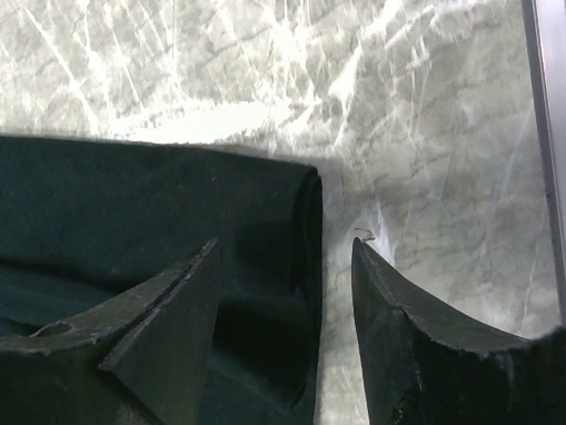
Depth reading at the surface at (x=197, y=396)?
around 11.9 centimeters
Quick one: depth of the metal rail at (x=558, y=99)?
around 13.8 centimeters
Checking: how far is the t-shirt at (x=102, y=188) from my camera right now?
around 18.3 centimeters
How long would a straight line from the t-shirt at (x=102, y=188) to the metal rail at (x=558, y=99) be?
around 17.3 centimeters
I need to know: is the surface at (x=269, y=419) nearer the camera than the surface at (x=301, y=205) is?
nope
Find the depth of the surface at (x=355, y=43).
around 15.1 centimeters
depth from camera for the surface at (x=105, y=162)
around 18.2 centimeters
